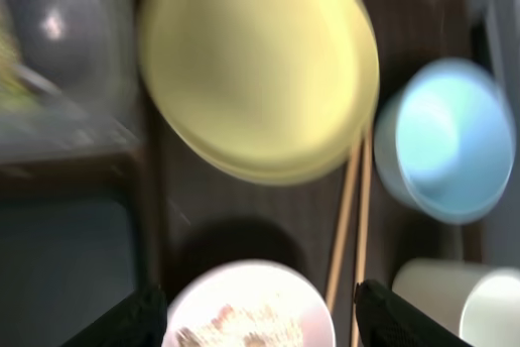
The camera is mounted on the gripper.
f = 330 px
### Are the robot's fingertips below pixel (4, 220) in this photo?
Yes

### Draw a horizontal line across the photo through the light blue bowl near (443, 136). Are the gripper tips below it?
Yes

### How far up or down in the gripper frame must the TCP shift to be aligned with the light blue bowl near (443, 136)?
Down by 2.3 cm

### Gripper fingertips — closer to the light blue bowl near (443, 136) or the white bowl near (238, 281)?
The white bowl

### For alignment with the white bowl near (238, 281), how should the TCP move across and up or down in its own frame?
Left by 1.4 cm; down by 10.6 cm

